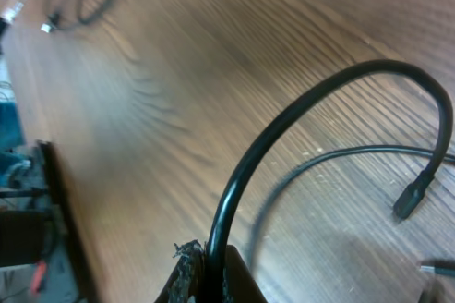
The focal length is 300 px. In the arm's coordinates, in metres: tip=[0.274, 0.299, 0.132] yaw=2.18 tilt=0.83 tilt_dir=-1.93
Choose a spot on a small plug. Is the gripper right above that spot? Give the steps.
Small plug: at (411, 197)
Spot straight below the gripper: (325, 237)
Offset right in the picture ≈ 0.055 m
Offset up in the picture ≈ 0.026 m
Picture right, in the arm's axes = (cos(yaw), sin(yaw)) = (cos(2.18), sin(2.18)) = (-0.572, 0.820)
Picture up, in the arm's axes = (-sin(yaw), cos(yaw)) = (-0.820, -0.572)
Move = offset right × picture right + offset up × picture up = 0.055 × (-0.572, 0.820) + 0.026 × (-0.820, -0.572) = (-0.053, 0.030) m
Target = tip + move = (0.274, 0.299) + (-0.053, 0.030) = (0.221, 0.329) m
Distance to move = √((-0.053)² + 0.030²) = 0.061 m
Lined up (within 0.02 m)? 0.061 ≥ 0.02, so no
